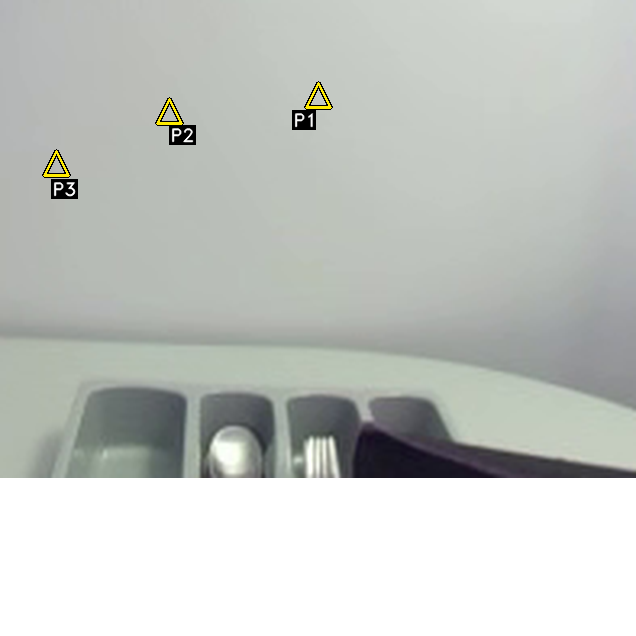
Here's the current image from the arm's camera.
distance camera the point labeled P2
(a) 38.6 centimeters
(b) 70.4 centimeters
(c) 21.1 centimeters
b
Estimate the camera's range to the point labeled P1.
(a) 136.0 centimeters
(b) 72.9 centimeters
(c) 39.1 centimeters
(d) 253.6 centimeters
b
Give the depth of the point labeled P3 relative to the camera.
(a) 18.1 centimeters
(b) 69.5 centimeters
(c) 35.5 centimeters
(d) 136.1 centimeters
b
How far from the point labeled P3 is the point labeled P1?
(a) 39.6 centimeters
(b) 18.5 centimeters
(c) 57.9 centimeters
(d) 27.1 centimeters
d
